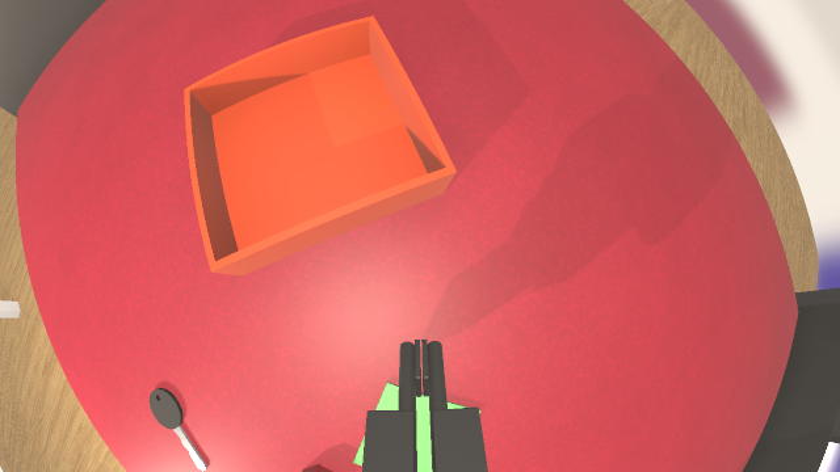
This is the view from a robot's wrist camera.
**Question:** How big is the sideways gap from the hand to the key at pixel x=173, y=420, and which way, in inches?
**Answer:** 6.0 inches left.

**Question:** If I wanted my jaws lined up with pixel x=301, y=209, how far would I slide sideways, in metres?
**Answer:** 0.062 metres left, roughly.

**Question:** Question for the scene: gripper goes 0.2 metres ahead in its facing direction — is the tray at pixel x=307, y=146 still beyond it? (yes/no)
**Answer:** no

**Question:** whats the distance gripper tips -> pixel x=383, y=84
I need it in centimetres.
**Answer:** Distance is 15.2 centimetres.

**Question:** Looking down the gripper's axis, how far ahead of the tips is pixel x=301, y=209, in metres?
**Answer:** Roughly 0.047 metres.

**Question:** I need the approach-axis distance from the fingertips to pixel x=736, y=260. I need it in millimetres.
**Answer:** 58 millimetres along the approach axis.

